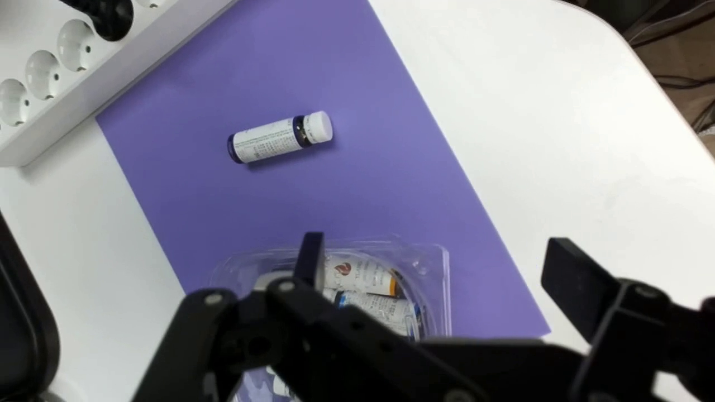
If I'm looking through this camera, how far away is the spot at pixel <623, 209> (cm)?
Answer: ~26.5 cm
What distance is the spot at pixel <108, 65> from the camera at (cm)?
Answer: ~32.1 cm
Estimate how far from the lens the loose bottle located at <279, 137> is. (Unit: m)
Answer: ~0.297 m
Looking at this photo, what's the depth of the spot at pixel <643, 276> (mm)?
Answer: ~266 mm
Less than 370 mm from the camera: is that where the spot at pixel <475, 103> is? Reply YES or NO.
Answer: YES
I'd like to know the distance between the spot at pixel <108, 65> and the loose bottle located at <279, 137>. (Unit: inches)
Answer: ~6.0 in
